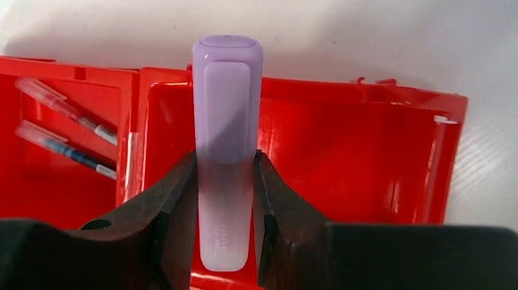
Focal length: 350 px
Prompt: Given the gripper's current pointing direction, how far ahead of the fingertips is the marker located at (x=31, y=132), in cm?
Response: Approx. 9.7 cm.

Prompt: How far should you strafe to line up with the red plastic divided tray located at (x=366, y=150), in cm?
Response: 9.2 cm to the right.

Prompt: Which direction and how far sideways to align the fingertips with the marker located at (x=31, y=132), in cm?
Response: 17.2 cm to the left.

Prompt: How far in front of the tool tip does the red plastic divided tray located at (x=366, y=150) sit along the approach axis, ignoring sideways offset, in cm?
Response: Approx. 5.6 cm.

